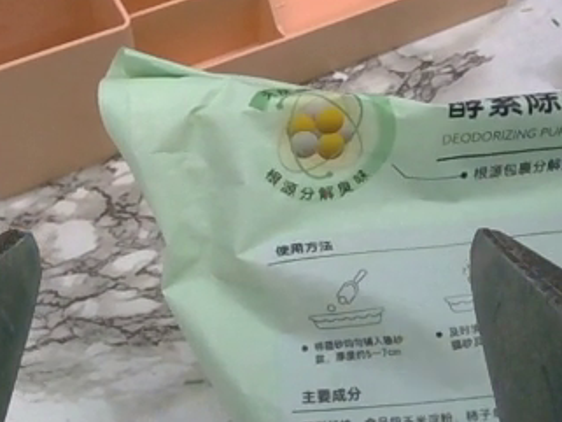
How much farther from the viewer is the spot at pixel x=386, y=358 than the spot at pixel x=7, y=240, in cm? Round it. 10 centimetres
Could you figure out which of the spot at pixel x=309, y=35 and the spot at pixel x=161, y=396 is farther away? the spot at pixel x=309, y=35
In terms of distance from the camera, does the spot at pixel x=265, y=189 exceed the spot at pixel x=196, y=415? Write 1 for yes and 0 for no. 0
